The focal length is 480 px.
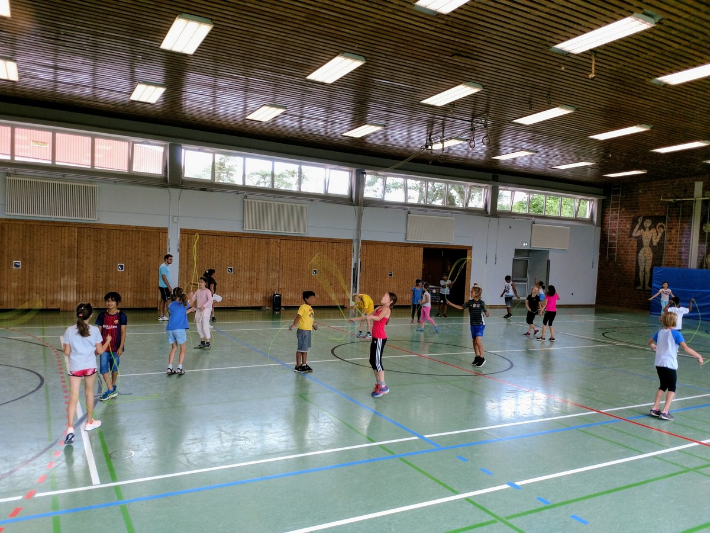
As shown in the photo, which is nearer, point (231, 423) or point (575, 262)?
point (231, 423)

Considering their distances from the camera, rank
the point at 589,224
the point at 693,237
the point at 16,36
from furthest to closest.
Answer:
the point at 589,224 > the point at 693,237 > the point at 16,36

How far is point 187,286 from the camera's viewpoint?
19.3 m

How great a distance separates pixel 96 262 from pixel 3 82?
646 cm

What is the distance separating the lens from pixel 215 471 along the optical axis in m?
5.24

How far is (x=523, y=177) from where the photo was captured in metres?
27.1

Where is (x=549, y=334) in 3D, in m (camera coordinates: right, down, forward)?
(6.74, 2.34, 16.75)

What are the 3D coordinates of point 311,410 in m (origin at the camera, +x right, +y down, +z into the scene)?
(-0.67, 2.22, 7.45)

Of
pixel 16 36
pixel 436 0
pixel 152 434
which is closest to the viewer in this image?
pixel 152 434

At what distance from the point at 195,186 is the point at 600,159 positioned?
1730 cm

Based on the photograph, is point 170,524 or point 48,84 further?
point 48,84

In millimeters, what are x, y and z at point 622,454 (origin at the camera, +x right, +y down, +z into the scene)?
(3469, 2440, 6289)

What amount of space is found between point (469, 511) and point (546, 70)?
10.4m

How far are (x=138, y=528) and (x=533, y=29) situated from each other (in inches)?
403

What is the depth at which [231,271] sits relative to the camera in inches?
797

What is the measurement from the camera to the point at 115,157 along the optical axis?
59.5ft

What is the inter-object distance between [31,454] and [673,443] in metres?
8.24

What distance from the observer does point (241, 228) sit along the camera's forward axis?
20.4m

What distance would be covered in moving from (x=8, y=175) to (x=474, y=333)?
52.6ft

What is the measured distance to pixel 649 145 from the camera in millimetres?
18625

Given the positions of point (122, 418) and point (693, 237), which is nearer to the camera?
point (122, 418)

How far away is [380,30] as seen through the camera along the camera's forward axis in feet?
32.1

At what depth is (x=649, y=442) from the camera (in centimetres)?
679
